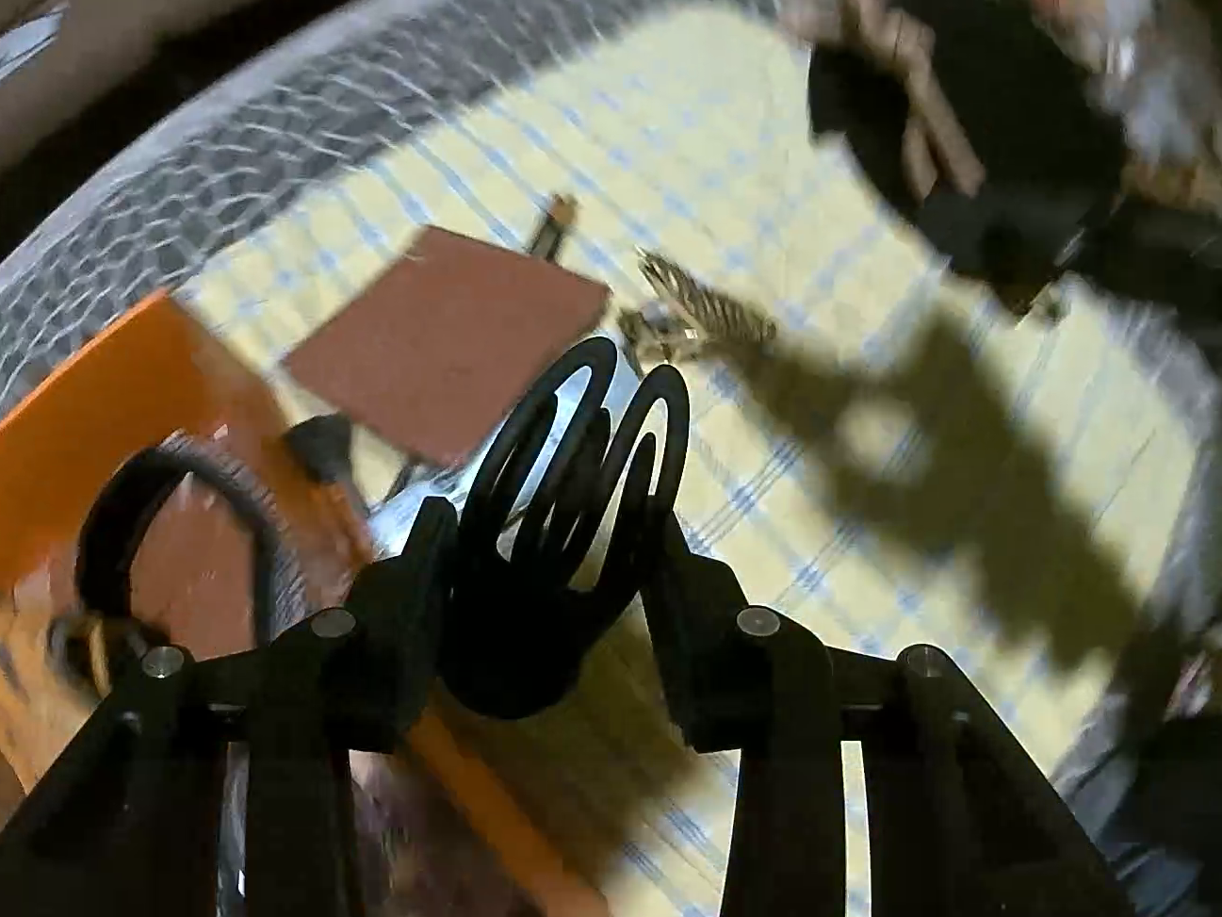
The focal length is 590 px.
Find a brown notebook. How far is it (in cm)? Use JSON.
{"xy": [430, 358], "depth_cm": 27.9}
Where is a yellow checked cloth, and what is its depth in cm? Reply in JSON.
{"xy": [936, 469], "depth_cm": 24.7}
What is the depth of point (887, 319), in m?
0.284
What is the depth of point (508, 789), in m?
0.205
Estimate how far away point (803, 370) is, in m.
0.275
